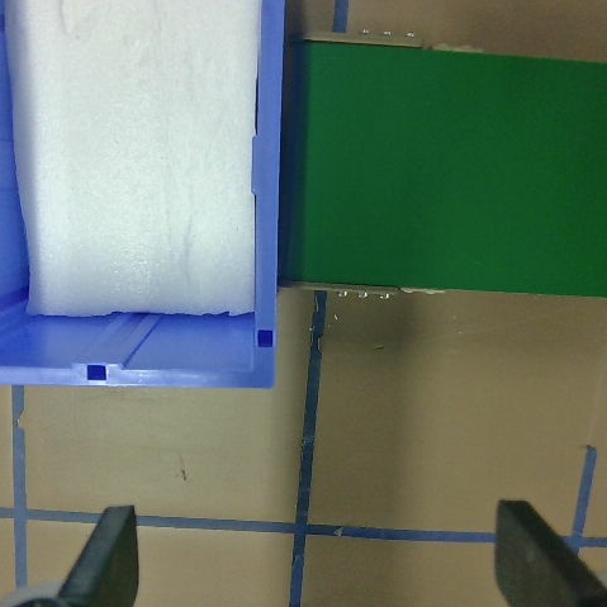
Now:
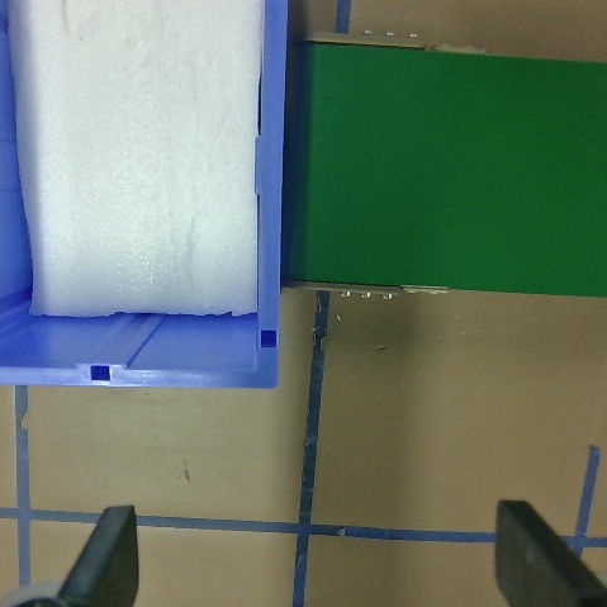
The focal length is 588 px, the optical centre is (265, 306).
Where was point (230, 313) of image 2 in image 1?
[227, 313]
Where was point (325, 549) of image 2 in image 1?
[322, 549]
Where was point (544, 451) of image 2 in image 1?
[541, 451]
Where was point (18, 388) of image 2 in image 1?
[15, 388]
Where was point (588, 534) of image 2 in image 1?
[585, 533]
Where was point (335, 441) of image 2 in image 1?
[332, 441]
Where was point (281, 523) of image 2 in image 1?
[279, 523]
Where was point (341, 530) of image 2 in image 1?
[338, 530]
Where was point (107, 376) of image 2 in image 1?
[103, 376]
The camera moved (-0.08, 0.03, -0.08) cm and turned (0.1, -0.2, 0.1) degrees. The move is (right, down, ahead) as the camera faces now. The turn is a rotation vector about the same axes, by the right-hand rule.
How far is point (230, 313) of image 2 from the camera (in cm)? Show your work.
Same point in image 1: (227, 313)
Lens distortion: small
Without the rotation = (227, 313) rotated by (-0.1, 0.2, -0.1) degrees = (229, 314)
Disparity in x = 229 - 230 = -1 px, too small to triangulate
Depth by eye ≈ 43.8 cm
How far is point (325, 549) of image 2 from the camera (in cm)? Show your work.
Same point in image 1: (322, 549)
Lens distortion: small
Without the rotation = (322, 549) rotated by (-0.1, 0.2, -0.1) degrees = (325, 550)
Disparity in y = 550 - 549 = 1 px, too small to triangulate
Depth by eye ≈ 51.3 cm
